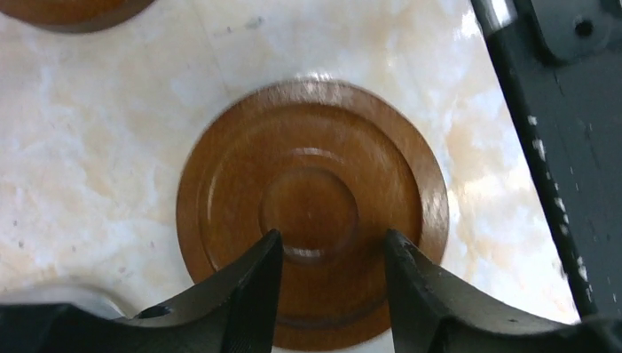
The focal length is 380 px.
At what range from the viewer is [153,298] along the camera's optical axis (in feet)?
0.569

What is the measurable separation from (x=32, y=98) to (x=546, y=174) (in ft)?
0.734

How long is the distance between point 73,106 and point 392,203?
146 millimetres

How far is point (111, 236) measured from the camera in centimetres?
17.5

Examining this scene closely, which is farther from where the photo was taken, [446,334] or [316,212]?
[316,212]

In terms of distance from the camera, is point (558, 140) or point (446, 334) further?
point (558, 140)

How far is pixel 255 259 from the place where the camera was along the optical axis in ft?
0.365

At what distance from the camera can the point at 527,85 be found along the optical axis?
148mm

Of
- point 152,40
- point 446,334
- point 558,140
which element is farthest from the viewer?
point 152,40

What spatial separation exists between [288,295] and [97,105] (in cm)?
11.8

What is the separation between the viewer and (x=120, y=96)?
17.3 centimetres

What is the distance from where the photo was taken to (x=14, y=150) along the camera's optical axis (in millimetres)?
180

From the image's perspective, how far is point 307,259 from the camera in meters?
0.160

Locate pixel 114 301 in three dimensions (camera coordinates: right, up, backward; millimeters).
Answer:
(-87, -56, -174)

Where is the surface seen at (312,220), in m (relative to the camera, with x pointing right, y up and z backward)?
(0.001, -0.019, -0.160)

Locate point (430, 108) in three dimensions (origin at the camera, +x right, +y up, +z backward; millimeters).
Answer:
(49, 28, -155)

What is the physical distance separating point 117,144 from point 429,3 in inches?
5.74

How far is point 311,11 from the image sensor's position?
16.1 cm

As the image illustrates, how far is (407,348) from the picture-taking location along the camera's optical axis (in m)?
0.103

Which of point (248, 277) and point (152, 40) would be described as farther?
point (152, 40)

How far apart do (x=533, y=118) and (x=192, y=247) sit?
15.0cm

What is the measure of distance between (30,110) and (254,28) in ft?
0.353

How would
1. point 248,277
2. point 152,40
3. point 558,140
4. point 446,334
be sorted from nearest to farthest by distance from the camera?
point 446,334
point 248,277
point 558,140
point 152,40
